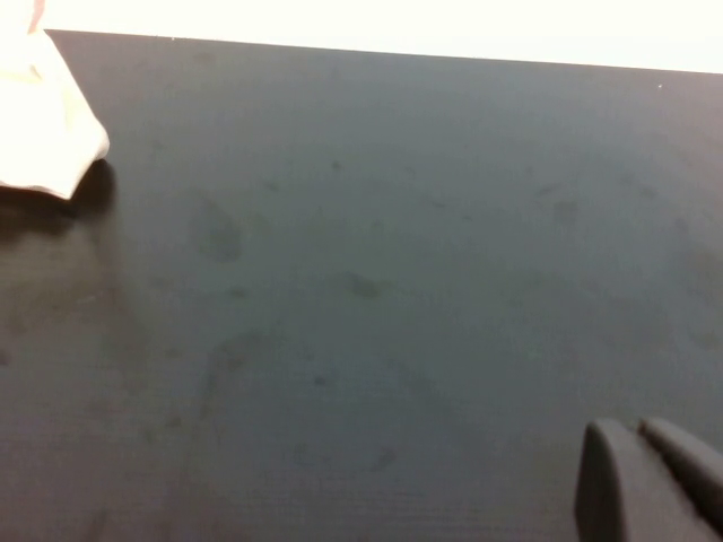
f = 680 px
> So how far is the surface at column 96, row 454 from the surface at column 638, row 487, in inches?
Somewhere around 9.1 inches.
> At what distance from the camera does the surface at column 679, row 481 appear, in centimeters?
The camera is 9.5 centimeters from the surface at column 679, row 481.
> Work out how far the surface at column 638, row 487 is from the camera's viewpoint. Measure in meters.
Around 0.093 meters.
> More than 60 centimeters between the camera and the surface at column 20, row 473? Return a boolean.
false
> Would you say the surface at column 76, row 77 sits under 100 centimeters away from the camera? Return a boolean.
true
